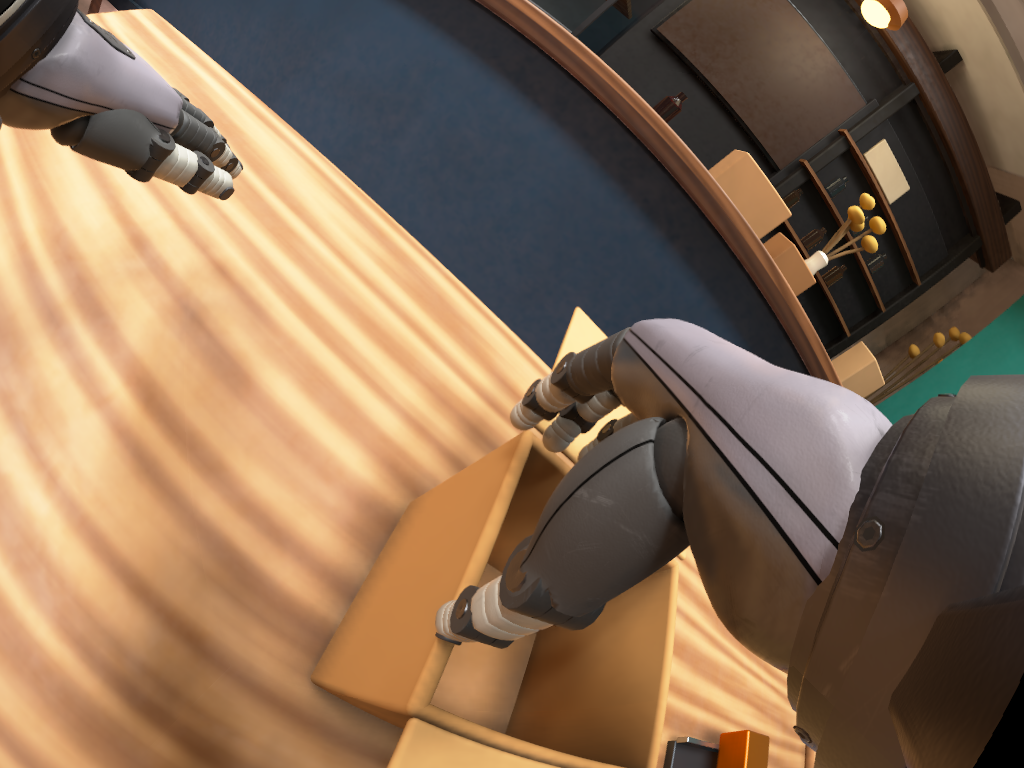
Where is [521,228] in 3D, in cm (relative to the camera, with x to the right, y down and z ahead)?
(3.5, -57.6, 147.2)

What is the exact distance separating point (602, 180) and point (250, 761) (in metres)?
1.54

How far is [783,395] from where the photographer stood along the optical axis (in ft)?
0.18

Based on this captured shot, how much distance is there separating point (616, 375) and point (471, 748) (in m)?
0.14

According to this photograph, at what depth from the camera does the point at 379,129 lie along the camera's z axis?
1.37 m

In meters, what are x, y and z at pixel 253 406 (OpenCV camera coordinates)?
(-0.187, 0.016, 0.261)

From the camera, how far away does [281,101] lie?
136.5cm

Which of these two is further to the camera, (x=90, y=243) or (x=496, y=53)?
(x=496, y=53)

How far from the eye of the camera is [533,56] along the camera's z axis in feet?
3.58

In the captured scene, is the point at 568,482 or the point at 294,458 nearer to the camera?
the point at 568,482

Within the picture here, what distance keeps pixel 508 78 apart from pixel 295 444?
4.619ft

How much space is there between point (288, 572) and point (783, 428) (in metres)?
0.27

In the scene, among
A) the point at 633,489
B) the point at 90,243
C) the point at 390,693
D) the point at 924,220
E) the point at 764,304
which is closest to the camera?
the point at 633,489

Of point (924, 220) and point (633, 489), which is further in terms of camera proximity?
point (924, 220)

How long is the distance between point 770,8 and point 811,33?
0.30 metres

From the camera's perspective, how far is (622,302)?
152.4 cm

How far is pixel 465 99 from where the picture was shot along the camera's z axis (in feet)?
4.05

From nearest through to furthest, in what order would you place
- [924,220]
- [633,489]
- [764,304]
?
[633,489] < [764,304] < [924,220]

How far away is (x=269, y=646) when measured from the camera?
0.19 m

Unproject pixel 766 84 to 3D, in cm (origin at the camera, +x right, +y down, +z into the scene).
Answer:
(155.6, -183.1, 174.8)

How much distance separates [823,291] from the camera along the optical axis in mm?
2337

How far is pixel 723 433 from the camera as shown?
0.198 ft

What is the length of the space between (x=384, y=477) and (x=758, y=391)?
0.29 metres
